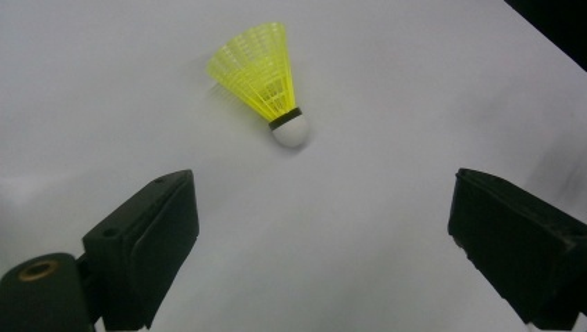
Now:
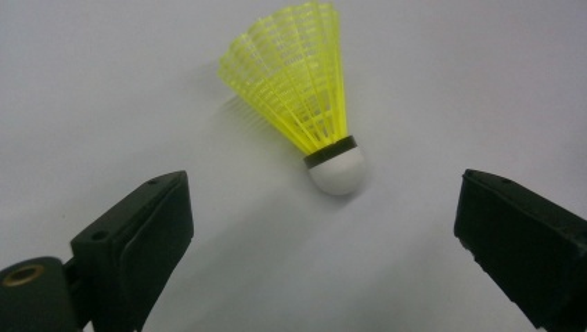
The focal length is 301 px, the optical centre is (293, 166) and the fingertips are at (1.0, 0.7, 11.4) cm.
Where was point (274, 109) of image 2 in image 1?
[247, 93]
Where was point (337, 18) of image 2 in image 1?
[284, 31]
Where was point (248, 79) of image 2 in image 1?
[228, 74]
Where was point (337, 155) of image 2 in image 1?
[289, 120]
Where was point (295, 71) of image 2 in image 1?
[258, 68]
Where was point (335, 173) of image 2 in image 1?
[289, 132]
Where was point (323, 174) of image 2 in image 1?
[281, 134]
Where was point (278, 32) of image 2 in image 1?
[246, 44]
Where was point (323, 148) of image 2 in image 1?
[280, 116]
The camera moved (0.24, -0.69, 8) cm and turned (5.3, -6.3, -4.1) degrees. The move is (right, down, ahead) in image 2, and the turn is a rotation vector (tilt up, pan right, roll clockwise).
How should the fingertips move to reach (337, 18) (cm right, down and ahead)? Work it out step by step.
In image 1: (284, 31)
Lens distortion: small
With the camera's turn undone = (284, 31) rotated by (-5.3, 6.3, 4.1) degrees = (325, 64)
Parallax in y = 64 − 18 = 46 px
Pixels from centre = 64 − 166 = -102 px
Depth = (focal length × move down − pixels from centre × move ahead) ÷ parallax = (301 × (-0.69) − (-102) × 8) ÷ 46 = (-207.69 − (-816)) ÷ 46 = 608.31 ÷ 46 = 13.2 cm
Right of the camera = (x − centre x) × depth ÷ focal length = (337 − 293) × 13.2 ÷ 301 = 1.9 cm
Down from the camera = (y − centre y) × depth ÷ focal length = (18 − 166) × 13.2 ÷ 301 = -6.5 cm
Offset = (right, down, depth) − fingertips = (1.9, -6.5, 13.2) − (1.0, 0.7, 11.4) = (0.9, -7.2, 1.8) cm
If I closed now, would that point be between the fingertips? no
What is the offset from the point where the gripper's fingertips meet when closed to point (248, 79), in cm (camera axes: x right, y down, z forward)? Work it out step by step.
In image 1: (228, 74)
Lens distortion: small
With the camera's turn undone = (228, 74) rotated by (-5.3, 6.3, 4.1) degrees = (269, 102)
Parallax in y = 102 − 79 = 23 px
Pixels from centre = 102 − 166 = -64 px
Depth = (focal length × move down − pixels from centre × move ahead) ÷ parallax = (301 × (-0.69) − (-64) × 8) ÷ 23 = (-207.69 − (-512)) ÷ 23 = 304.31 ÷ 23 = 13.2 cm
Right of the camera = (x − centre x) × depth ÷ focal length = (248 − 293) × 13.2 ÷ 301 = -2.0 cm
Down from the camera = (y − centre y) × depth ÷ focal length = (79 − 166) × 13.2 ÷ 301 = -3.8 cm
Offset = (right, down, depth) − fingertips = (-2.0, -3.8, 13.2) − (1.0, 0.7, 11.4) = (-3.0, -4.5, 1.8) cm
If I closed now, would that point be between the fingertips? no
